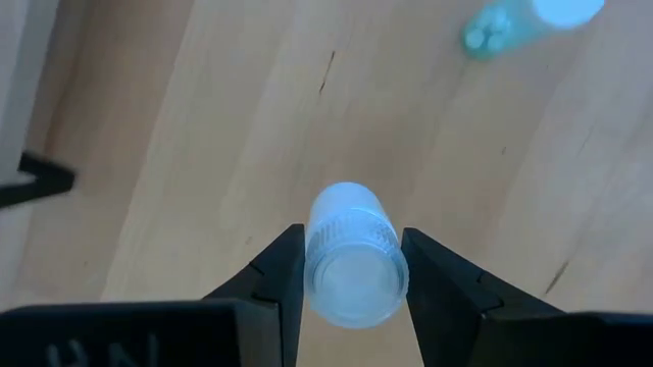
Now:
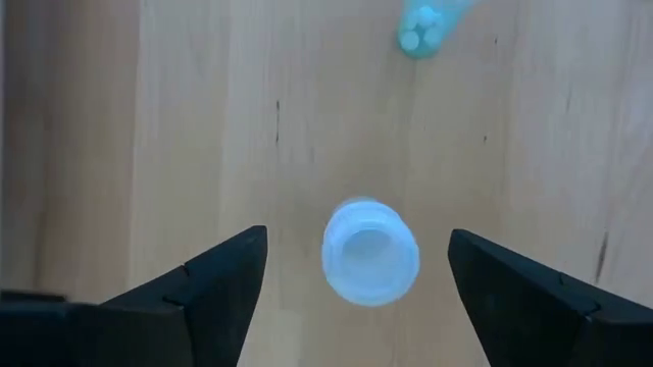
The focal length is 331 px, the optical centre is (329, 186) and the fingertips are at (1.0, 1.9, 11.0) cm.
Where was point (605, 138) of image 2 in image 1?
[600, 184]
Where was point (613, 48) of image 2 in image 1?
[642, 108]
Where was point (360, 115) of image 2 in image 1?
[404, 93]
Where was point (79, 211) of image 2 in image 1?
[108, 95]
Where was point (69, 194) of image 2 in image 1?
[103, 75]
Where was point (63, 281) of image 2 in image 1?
[76, 156]
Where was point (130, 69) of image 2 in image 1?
out of view
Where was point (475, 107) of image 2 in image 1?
[507, 120]
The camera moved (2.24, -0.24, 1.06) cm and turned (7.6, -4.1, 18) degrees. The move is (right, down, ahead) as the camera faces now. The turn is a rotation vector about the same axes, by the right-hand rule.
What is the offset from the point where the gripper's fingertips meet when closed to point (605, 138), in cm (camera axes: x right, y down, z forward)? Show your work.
Match in image 1: (600, 184)
Lens distortion: small
Corrected for the turn = (600, 184) rotated by (-7.6, 4.1, -18) degrees = (631, 136)
Shift in x = 631 − 605 = 26 px
Pixels from centre = 631 − 329 = 302 px
Depth = (focal length × move right − pixels from centre × move ahead) / shift = (331 × 2.24 − 302 × 1.06) / 26 = (741.44 − 320.12) / 26 = 421.32 / 26 = 16.2 cm
Right of the camera ≈ 13.7 cm
Down from the camera ≈ -2.4 cm
Offset = (right, down, depth) − fingertips = (13.7, -2.4, 16.2) − (1.0, 1.9, 11.0) = (12.7, -4.3, 5.2) cm
Would closing now pinch that exact spot? no
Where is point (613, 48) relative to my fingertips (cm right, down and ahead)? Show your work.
Match in image 1: (642, 108)
Lens distortion: small
Corrected for the turn = (642, 108) rotated by (-7.6, 4.1, -18) degrees = (640, 51)
Shift in x = 640 − 613 = 27 px
Pixels from centre = 640 − 329 = 311 px
Depth = (focal length × move right − pixels from centre × move ahead) / shift = (331 × 2.24 − 311 × 1.06) / 27 = (741.44 − 329.66) / 27 = 411.78 / 27 = 15.3 cm
Right of the camera ≈ 13.3 cm
Down from the camera ≈ -6.4 cm
Offset = (right, down, depth) − fingertips = (13.3, -6.4, 15.3) − (1.0, 1.9, 11.0) = (12.3, -8.3, 4.3) cm
Would closing now pinch that exact spot? no
